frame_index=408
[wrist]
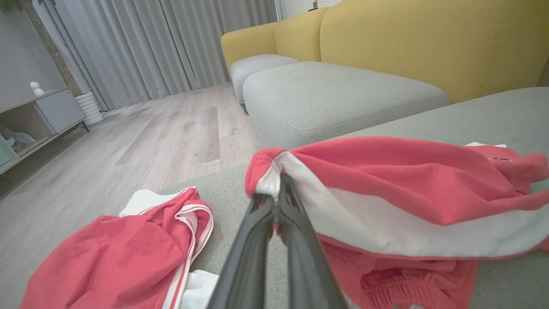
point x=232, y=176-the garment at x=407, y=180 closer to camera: The garment at x=407, y=180
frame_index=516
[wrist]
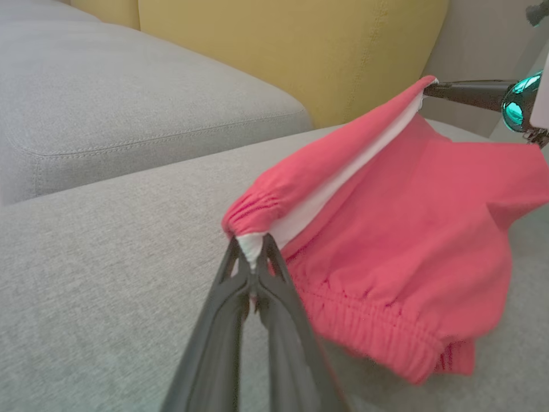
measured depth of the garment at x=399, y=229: 165mm
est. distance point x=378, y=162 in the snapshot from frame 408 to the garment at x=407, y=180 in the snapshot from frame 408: 21mm
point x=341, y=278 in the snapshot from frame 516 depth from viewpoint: 126mm
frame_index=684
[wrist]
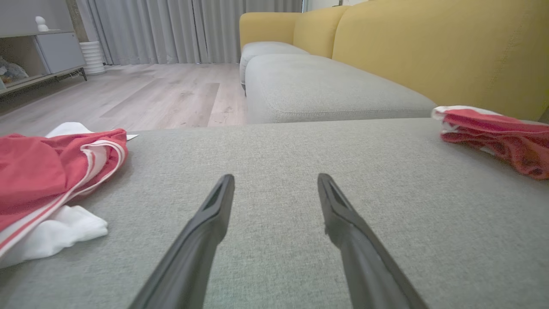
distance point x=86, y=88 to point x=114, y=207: 2552mm
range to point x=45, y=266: 143mm
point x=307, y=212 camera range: 186mm
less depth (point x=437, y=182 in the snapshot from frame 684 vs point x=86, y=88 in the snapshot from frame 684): Point x=437, y=182 in the snapshot from frame 684
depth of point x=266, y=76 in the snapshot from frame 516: 755mm
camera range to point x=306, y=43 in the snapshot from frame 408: 1680mm
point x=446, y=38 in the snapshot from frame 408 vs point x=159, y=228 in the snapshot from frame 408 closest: Point x=159, y=228 in the snapshot from frame 408
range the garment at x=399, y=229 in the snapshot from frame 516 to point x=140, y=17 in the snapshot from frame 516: 1476mm
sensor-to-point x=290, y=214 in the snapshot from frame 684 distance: 184mm
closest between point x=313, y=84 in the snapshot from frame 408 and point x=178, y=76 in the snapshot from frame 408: Point x=313, y=84 in the snapshot from frame 408
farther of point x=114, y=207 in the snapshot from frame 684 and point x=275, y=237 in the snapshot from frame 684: Point x=114, y=207 in the snapshot from frame 684
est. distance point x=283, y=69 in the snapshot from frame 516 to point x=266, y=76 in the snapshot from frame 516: 57mm
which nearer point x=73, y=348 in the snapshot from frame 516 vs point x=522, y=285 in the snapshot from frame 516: Point x=73, y=348 in the snapshot from frame 516
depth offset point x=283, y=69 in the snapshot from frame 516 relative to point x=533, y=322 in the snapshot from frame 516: 546mm
